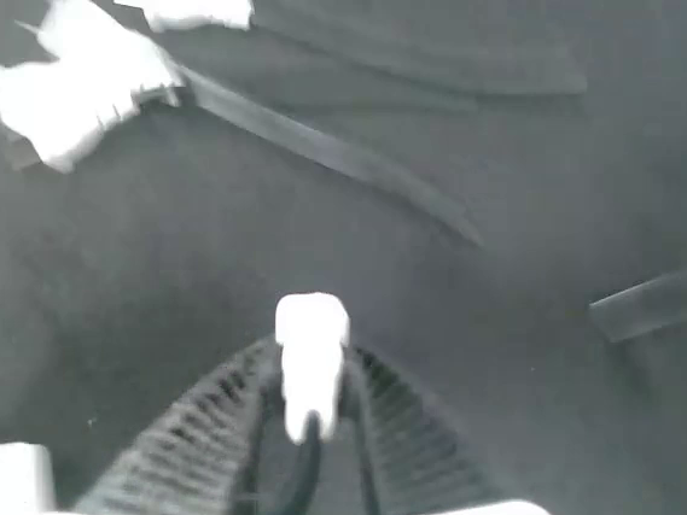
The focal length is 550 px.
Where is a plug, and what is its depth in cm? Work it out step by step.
Pixel: (310, 368)
Endpoints: (280, 367), (343, 367)
Apparent size = 343 - 280 = 63 px
Physical size ≈ 1.4 cm
Distance = focal length · physical size / apparent size = 550 · 1.4 / 63 = 12.2 cm
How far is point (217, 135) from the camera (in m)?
0.204
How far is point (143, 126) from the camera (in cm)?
20.4
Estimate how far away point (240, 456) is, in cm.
9.0
